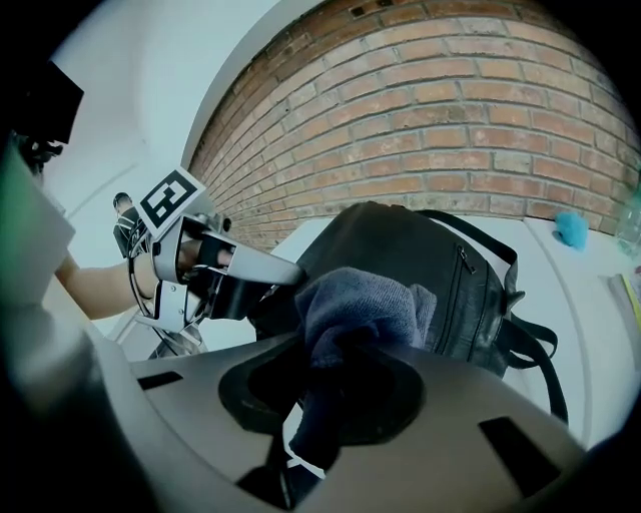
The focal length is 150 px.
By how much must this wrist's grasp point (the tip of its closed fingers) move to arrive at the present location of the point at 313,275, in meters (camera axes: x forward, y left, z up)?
(0.058, 0.003, 0.034)

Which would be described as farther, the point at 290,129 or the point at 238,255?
the point at 290,129

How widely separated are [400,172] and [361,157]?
0.127m

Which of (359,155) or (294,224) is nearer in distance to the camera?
(359,155)

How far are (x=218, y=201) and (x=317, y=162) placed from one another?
3.496 feet

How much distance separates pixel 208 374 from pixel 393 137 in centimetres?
52.4

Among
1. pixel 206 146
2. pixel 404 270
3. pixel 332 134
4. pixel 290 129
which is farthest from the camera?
pixel 206 146

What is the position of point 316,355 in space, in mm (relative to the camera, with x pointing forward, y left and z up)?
(82, 4, -60)

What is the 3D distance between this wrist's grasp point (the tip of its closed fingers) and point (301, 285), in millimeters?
60

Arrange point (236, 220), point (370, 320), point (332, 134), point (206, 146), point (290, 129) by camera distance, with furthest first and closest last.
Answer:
1. point (236, 220)
2. point (206, 146)
3. point (290, 129)
4. point (332, 134)
5. point (370, 320)

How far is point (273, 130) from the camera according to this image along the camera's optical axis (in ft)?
1.552

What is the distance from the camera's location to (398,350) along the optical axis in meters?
0.069

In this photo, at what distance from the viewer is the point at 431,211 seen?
36.4 centimetres

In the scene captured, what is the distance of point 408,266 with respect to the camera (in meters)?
0.160

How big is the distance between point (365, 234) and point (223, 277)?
180mm

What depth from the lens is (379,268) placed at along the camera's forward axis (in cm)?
15.8

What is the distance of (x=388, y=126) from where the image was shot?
0.311 meters

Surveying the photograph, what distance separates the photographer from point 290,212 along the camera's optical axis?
0.735 metres

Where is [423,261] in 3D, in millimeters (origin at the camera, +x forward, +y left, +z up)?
(164, -122, -4)

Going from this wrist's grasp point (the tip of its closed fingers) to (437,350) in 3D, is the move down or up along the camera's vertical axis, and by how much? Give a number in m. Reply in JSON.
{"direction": "down", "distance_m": 0.036}

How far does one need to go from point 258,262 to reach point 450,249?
0.238 metres

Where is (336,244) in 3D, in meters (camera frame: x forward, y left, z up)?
(0.192, -0.017, 0.016)

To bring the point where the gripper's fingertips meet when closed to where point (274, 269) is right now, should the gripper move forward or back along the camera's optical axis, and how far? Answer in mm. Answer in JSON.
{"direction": "forward", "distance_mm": 34}

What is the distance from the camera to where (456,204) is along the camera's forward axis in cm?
34.1

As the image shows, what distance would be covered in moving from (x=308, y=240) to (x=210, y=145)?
3.091 ft

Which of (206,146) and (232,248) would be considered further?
(206,146)

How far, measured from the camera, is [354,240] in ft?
0.621
